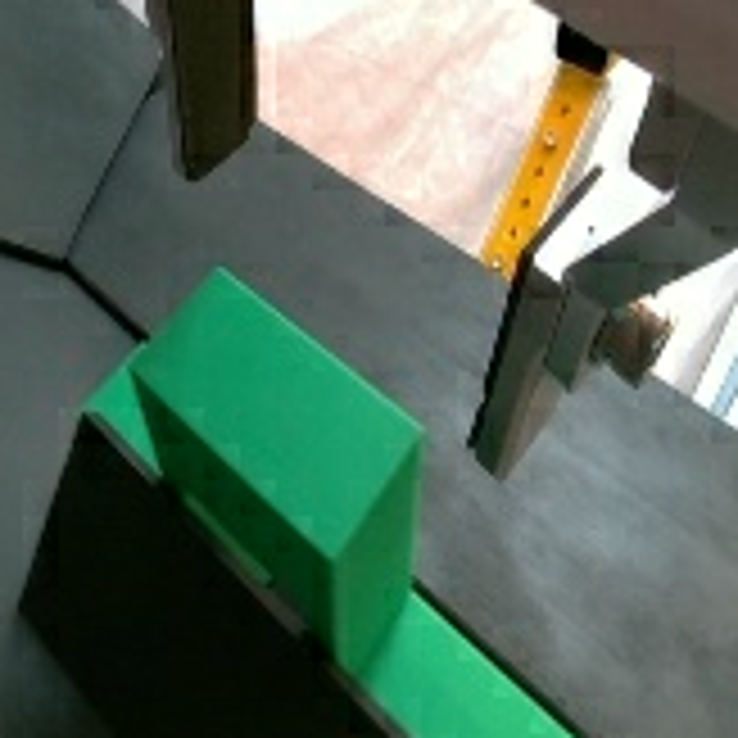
What's the depth of the spot at pixel x=319, y=685 in this frame (metres)? A rough figure will do. Number only.
0.16
Let me know the depth of the spot at pixel x=346, y=672. Report lengths in metres. A rough figure will do. Number only.
0.16
From where the camera stands, is the spot at pixel x=242, y=427 or the spot at pixel x=61, y=531 closer?
spot at pixel x=242, y=427
which is nearer, the spot at pixel x=699, y=65 or the spot at pixel x=545, y=522
spot at pixel x=699, y=65
How far into the scene is the spot at pixel x=495, y=613, counting from the camera (metres)? A rough figure will do. Number only.
0.38
